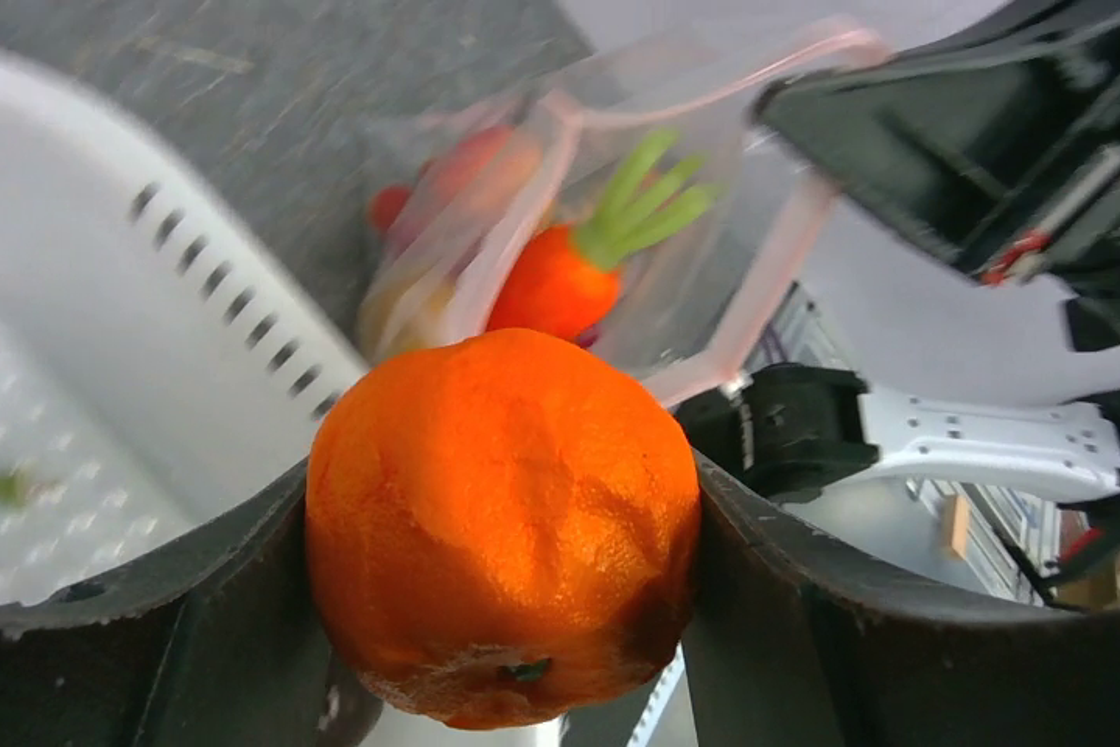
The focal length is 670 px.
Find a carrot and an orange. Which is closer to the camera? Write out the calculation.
Carrot: pixel (557, 296), depth: about 27.0 cm
Orange: pixel (503, 509), depth: about 9.2 cm
Depths: 9.2 < 27.0
Closer to the camera: orange
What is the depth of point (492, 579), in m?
0.087
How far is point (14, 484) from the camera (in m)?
0.297
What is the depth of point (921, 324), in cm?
69.4
